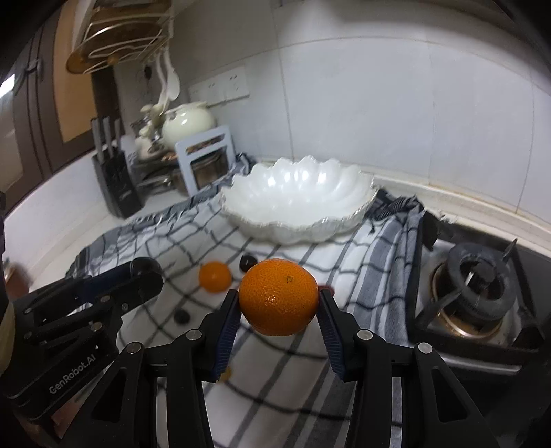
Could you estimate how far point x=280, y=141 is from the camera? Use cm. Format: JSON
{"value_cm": 52.0}

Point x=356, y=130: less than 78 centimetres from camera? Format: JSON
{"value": true}

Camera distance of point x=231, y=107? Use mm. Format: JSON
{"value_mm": 520}

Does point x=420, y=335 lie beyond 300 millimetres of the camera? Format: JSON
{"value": false}

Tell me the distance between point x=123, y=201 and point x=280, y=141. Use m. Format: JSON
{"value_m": 0.501}

